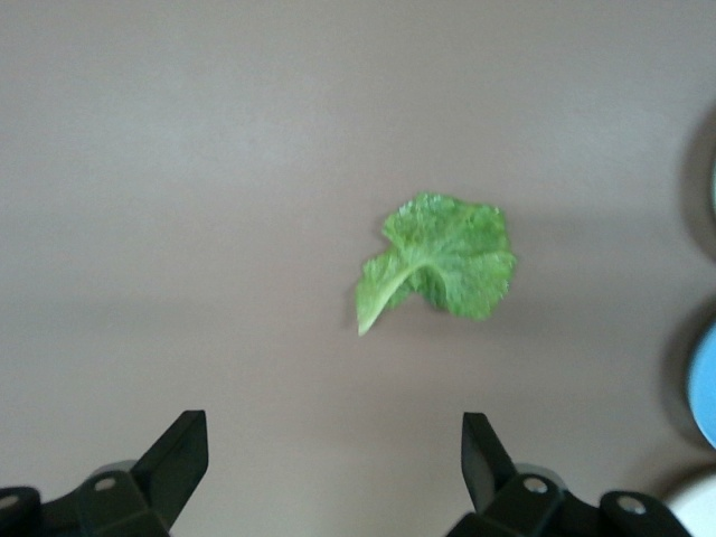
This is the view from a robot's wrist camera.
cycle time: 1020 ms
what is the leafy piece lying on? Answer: a plain greyish surface
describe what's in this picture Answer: A piece of green lettuce lies on a plain greyish surface, with two black gripper fingers at the bottom and parts of some round objects at the right edge.
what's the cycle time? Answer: 1020 ms
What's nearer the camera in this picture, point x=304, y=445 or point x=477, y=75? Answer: Point x=477, y=75.
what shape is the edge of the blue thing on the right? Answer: curved, looks round
